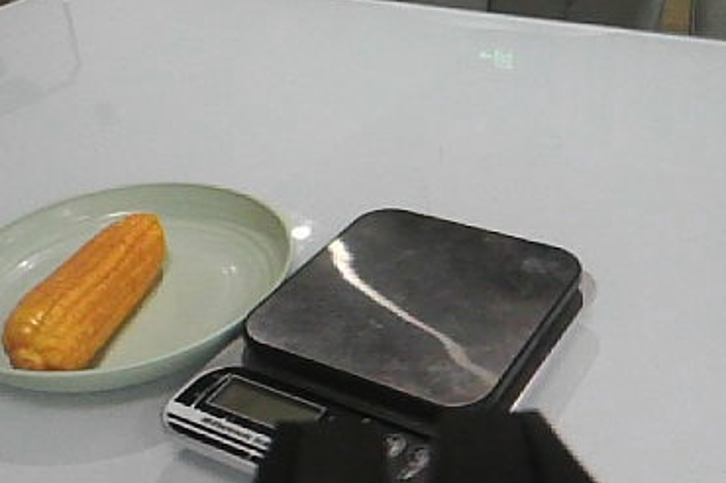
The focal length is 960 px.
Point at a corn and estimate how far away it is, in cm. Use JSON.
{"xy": [59, 328], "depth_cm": 48.0}
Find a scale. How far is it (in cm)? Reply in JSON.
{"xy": [416, 319], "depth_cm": 46.9}
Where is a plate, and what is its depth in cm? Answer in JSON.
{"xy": [228, 244], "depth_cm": 59.8}
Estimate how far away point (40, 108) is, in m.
0.83
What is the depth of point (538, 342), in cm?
45.4
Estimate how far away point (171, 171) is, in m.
0.71
